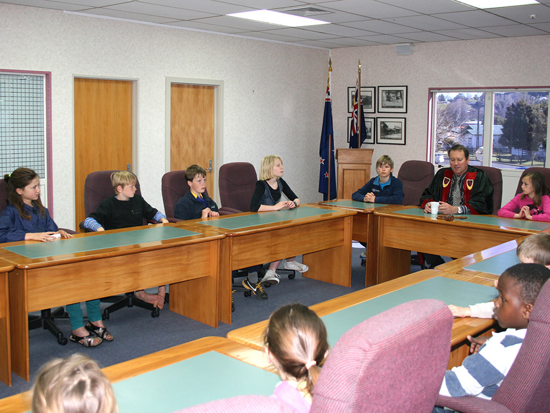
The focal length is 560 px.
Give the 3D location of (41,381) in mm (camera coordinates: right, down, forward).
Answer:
(-407, 303, 974)

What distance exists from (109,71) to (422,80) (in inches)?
161

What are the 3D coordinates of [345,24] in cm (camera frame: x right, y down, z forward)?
(76, -196, 599)

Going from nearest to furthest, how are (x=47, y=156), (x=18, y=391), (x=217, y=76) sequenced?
(x=18, y=391) → (x=47, y=156) → (x=217, y=76)

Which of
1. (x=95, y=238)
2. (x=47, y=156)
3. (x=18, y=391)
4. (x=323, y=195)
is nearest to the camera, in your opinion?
(x=18, y=391)

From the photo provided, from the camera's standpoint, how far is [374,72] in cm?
788

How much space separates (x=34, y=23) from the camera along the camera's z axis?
17.0 feet

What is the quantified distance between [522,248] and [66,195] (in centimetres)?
451

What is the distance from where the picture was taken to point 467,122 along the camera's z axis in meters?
7.33

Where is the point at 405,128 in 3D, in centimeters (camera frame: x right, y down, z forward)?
(181, -108, 770)

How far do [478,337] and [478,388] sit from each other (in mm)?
499

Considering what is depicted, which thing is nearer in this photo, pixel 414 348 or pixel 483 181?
pixel 414 348

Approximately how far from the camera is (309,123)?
8.22 metres

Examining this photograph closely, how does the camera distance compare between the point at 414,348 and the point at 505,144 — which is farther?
the point at 505,144

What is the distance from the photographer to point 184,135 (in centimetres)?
670

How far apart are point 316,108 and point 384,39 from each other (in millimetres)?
1594

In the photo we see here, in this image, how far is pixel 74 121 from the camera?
5733 millimetres

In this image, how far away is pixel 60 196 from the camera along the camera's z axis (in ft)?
18.1

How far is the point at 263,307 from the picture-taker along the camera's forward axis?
421 centimetres

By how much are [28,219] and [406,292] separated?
2392mm

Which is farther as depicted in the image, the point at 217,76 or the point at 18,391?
the point at 217,76

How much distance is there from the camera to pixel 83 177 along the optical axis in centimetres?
584

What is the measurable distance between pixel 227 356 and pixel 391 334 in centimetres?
89
